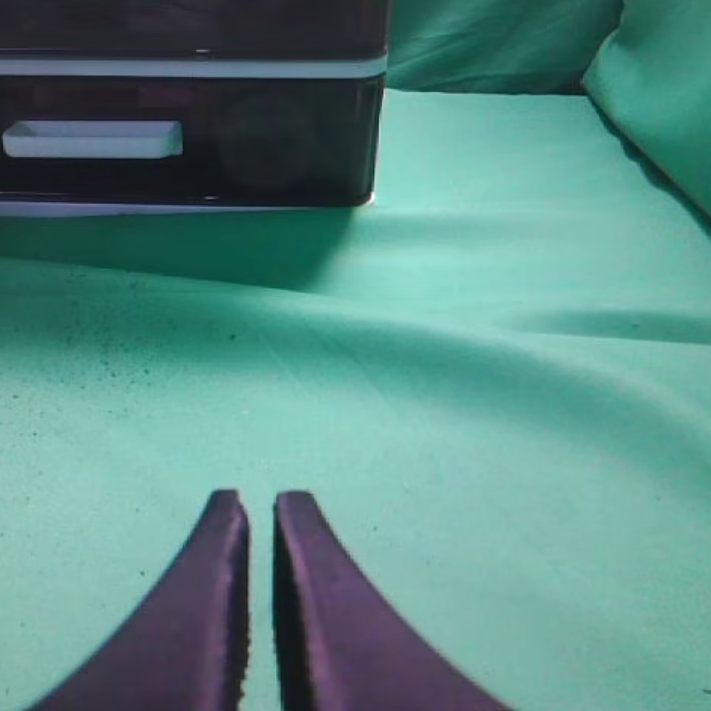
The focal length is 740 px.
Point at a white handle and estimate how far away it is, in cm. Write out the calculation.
Position in the image: (36, 138)
Opposite edges: (3, 140), (181, 140)
Span in the image = 181 − 3 = 178 px
Physical span ≈ 9.4 cm
Depth = focal length × physical span / span in the image = 740 × 9.4 / 178 = 39.1 cm
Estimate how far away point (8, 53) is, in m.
0.384
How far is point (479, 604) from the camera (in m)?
0.229
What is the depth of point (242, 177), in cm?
42.5
